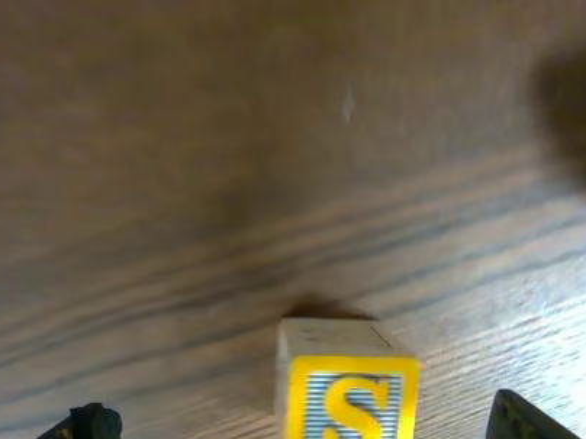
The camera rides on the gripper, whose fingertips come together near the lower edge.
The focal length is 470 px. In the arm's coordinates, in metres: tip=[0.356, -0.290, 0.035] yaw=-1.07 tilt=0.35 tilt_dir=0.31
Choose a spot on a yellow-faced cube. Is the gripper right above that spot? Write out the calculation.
Yellow-faced cube: at (347, 368)
Spot straight below the gripper: (280, 401)
Offset right in the picture ≈ 0.015 m
Offset up in the picture ≈ 0.007 m
Picture right, in the arm's axes = (cos(yaw), sin(yaw)) = (cos(-1.07), sin(-1.07)) = (0.480, -0.877)
Picture up, in the arm's axes = (-sin(yaw), cos(yaw)) = (0.877, 0.480)
Move = offset right * picture right + offset up * picture up = 0.015 * (0.480, -0.877) + 0.007 * (0.877, 0.480) = (0.013, -0.010) m
Target = tip + move = (0.356, -0.290) + (0.013, -0.010) = (0.369, -0.300) m
Length of the move = sqrt(0.013^2 + (-0.010)^2) = 0.016 m
Lined up (within 0.02 m)? 0.016 < 0.02, so yes
